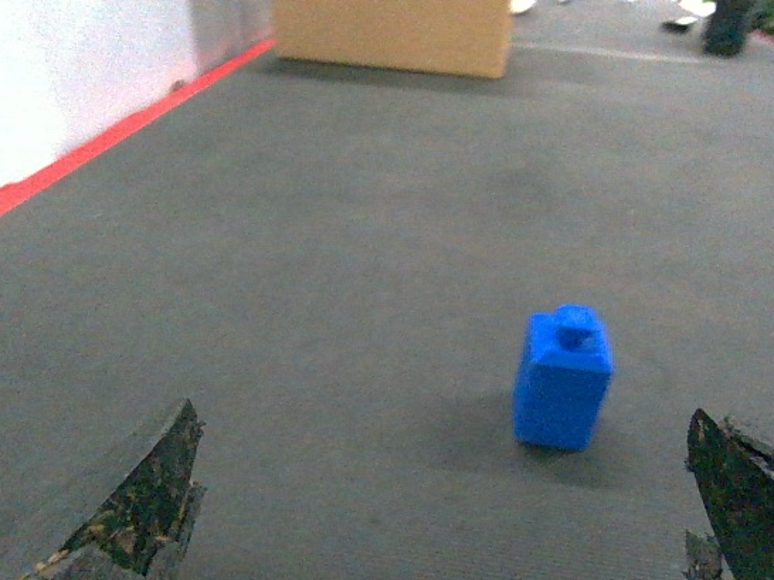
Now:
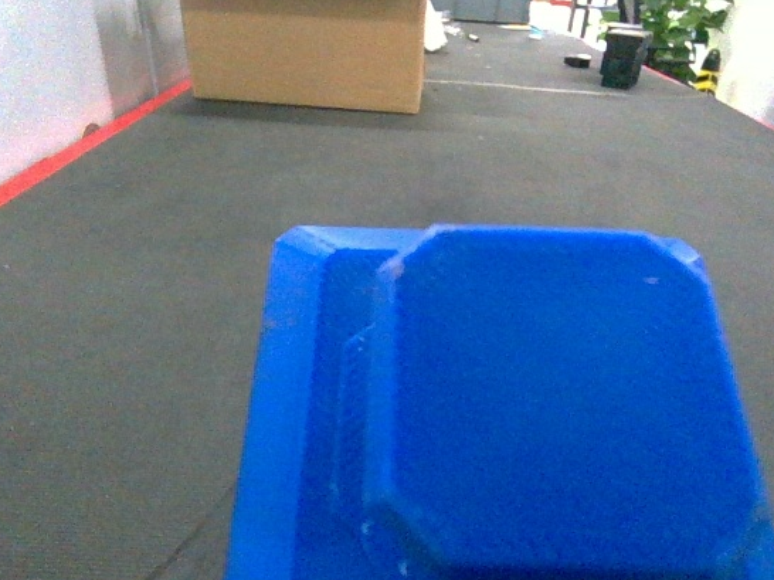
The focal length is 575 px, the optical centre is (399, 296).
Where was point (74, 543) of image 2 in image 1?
hidden
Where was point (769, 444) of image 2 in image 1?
out of view
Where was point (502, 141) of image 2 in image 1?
[589, 110]
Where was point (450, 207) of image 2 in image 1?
[529, 177]
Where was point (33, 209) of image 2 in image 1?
[121, 161]
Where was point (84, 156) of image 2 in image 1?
[169, 113]
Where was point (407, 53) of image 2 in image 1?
[492, 16]
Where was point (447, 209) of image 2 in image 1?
[526, 179]
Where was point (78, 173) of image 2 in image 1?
[164, 129]
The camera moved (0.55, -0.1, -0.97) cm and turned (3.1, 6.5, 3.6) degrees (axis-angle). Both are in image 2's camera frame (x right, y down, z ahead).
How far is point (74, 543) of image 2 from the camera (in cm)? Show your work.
Match in image 1: hidden, so can't triangulate
Depth by eye: about 31.0 cm
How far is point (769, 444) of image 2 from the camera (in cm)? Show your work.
Match in image 1: out of view, so can't triangulate
Depth by eye: about 40.2 cm
